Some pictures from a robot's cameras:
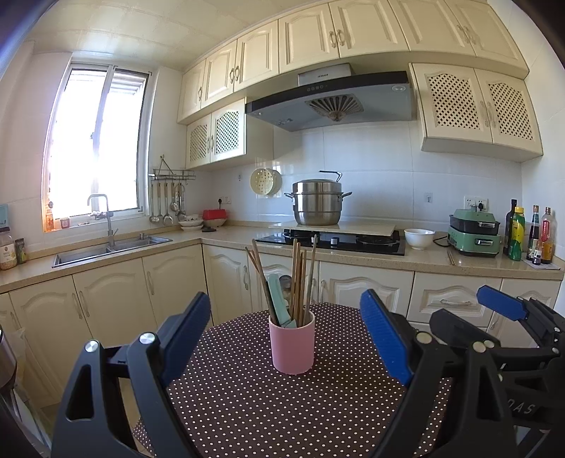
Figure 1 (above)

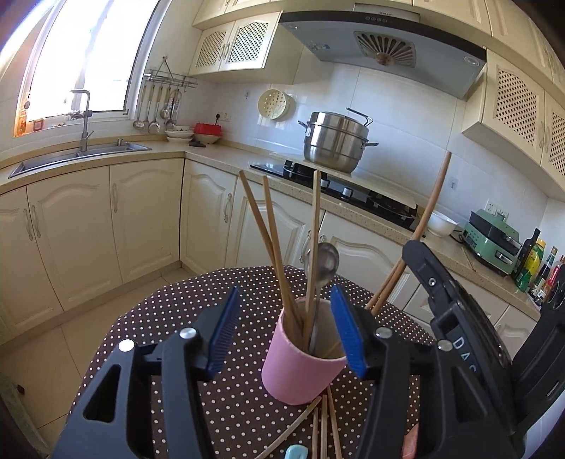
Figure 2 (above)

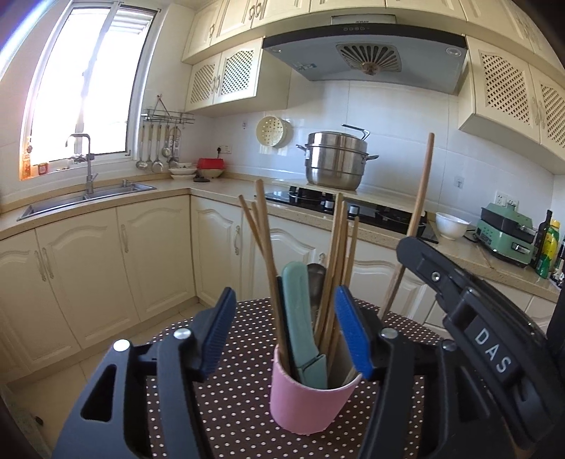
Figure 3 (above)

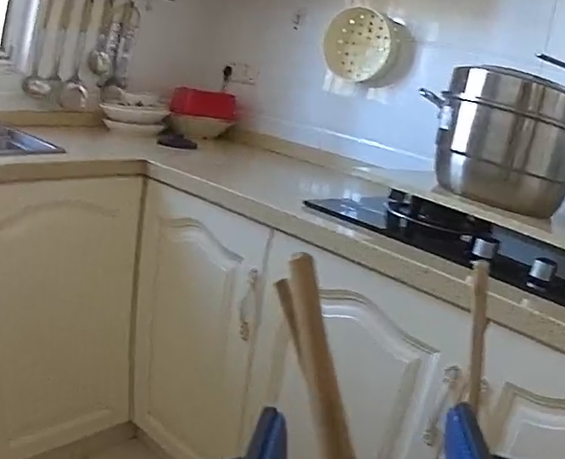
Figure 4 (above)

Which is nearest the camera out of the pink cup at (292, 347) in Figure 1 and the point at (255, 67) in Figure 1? the pink cup at (292, 347) in Figure 1
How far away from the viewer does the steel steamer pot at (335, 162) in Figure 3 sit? 872 mm
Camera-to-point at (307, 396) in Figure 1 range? 300 mm
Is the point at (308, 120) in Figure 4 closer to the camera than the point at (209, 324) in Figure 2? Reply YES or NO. NO
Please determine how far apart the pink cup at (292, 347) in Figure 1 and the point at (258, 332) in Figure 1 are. 192 mm
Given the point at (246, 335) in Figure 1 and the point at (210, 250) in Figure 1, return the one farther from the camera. the point at (210, 250) in Figure 1
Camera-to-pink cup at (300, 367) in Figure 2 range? 167 mm
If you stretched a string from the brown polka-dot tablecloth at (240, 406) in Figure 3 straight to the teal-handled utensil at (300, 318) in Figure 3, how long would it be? 167 mm
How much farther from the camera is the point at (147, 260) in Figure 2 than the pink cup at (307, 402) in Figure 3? 976 mm
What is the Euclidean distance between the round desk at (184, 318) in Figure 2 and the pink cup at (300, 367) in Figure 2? 201 mm
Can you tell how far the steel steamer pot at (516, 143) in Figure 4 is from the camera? 827 mm
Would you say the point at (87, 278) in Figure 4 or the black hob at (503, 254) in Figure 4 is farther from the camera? the point at (87, 278) in Figure 4
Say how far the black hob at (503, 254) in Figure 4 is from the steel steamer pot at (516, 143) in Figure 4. 195 mm
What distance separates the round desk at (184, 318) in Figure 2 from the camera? 283 mm
